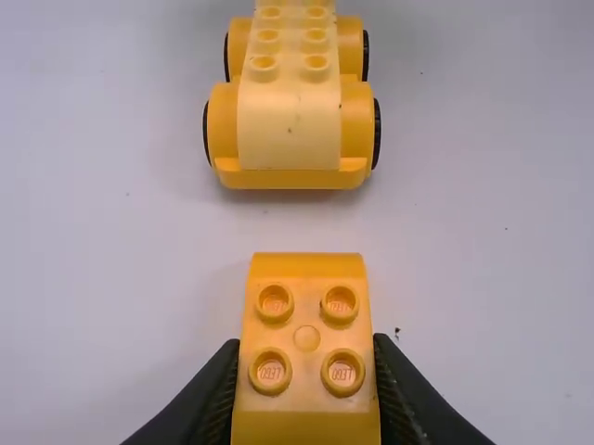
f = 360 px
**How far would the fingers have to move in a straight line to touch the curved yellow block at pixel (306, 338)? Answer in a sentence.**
From the fingertips, the distance to the curved yellow block at pixel (306, 338) comes to 1.2 cm.

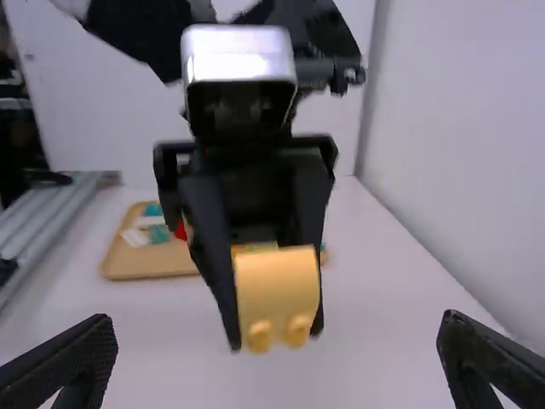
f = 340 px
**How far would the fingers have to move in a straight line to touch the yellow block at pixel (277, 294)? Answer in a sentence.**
From the fingertips, the distance to the yellow block at pixel (277, 294) comes to 3.0 cm.

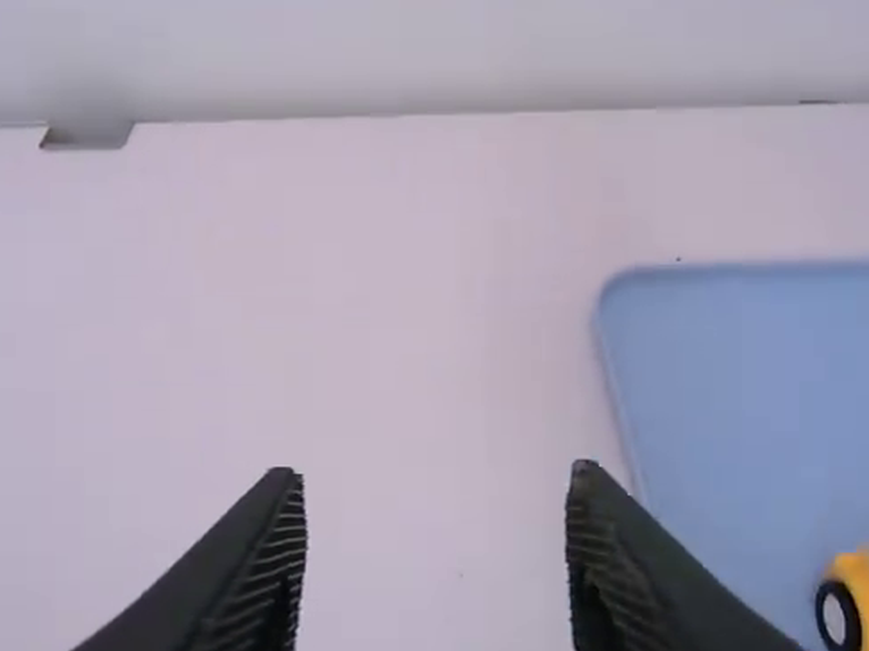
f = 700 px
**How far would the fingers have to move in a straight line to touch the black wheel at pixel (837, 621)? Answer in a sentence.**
From the fingertips, the distance to the black wheel at pixel (837, 621) comes to 26.5 cm.

